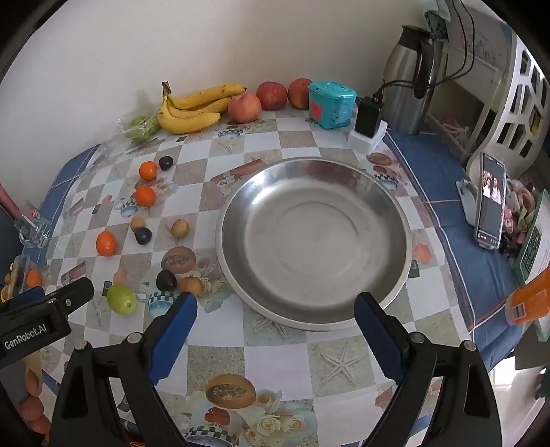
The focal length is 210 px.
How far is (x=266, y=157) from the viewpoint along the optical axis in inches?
13.58

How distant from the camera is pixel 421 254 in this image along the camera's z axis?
0.238m

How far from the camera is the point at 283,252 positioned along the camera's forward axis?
257mm

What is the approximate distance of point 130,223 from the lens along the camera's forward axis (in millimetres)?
299

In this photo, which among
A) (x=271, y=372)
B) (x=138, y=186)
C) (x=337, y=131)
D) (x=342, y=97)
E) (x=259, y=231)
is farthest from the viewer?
(x=337, y=131)

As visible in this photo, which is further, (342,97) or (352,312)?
(342,97)

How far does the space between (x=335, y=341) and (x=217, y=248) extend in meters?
0.164

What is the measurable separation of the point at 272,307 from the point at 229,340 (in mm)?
64

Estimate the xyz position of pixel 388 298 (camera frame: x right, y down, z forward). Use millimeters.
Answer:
(117, 64, 185)

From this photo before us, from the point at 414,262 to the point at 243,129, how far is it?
0.396 metres

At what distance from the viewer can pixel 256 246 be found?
0.261m

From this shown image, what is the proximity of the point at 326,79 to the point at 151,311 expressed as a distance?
637mm

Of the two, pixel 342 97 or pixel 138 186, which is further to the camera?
pixel 138 186

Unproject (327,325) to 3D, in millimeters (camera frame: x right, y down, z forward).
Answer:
(49, 82, 178)

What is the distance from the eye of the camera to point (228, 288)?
0.780 feet

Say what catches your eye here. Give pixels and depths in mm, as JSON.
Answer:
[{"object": "steel dish", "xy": [402, 213], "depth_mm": 237}]

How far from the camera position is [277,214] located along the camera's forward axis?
0.284 metres

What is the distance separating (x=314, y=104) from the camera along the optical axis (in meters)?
0.360
